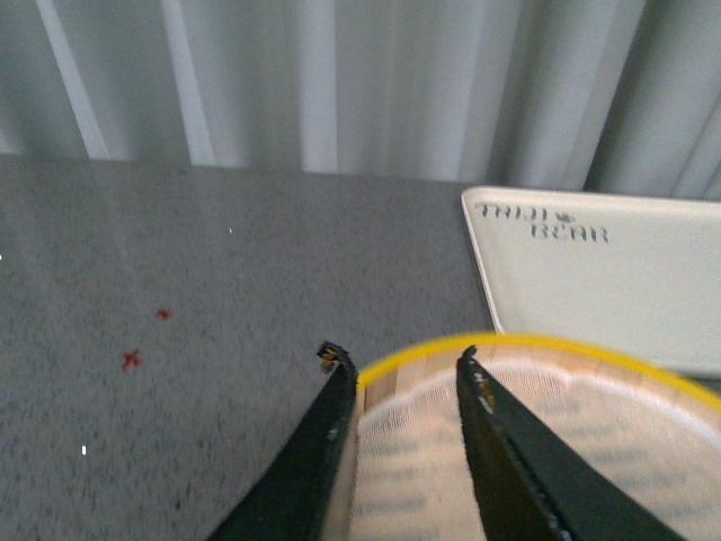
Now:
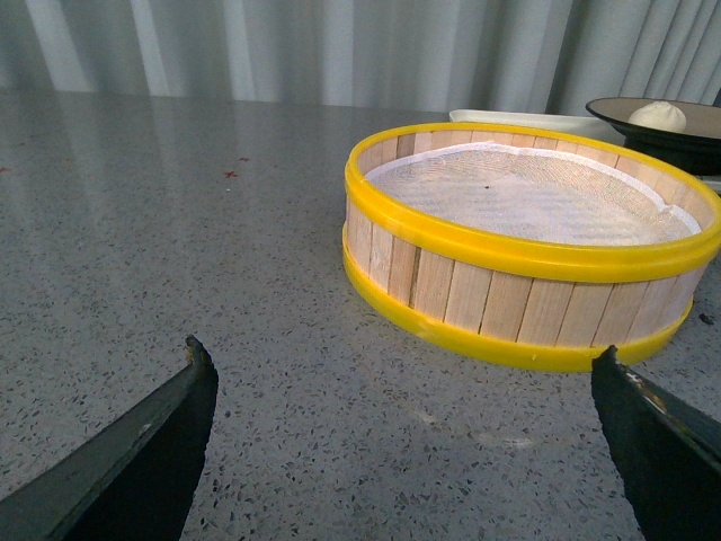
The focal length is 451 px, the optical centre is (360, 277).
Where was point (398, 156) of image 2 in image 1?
hidden
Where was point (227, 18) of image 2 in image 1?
[173, 67]
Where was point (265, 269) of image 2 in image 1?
out of view
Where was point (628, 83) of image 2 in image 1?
[698, 153]
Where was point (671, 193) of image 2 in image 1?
out of view
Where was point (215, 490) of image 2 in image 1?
out of view
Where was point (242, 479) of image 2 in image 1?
out of view
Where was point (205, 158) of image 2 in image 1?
[105, 314]
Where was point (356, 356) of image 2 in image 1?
out of view
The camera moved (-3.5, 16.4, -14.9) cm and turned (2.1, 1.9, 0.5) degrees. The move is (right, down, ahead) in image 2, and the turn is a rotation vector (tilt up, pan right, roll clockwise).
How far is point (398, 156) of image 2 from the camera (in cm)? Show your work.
In image 1: hidden, so can't triangulate
Estimated depth ~ 34.5 cm
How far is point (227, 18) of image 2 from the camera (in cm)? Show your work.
In image 1: (173, 67)
Lens distortion: small
With the camera's turn undone = (173, 67) rotated by (-2.1, -1.9, -0.5) degrees = (157, 86)
Parallax in x = 157 - 227 = -70 px
Pixels from centre = 157 - 360 = -203 px
Depth = (focal length * move right - pixels from centre * move ahead) / parallax = (451 * (-3.5) - (-203) * (-14.9)) / (-70) = (-1578.5 - 3024.7) / (-70) = -4603.2 / (-70) = 65.8 cm
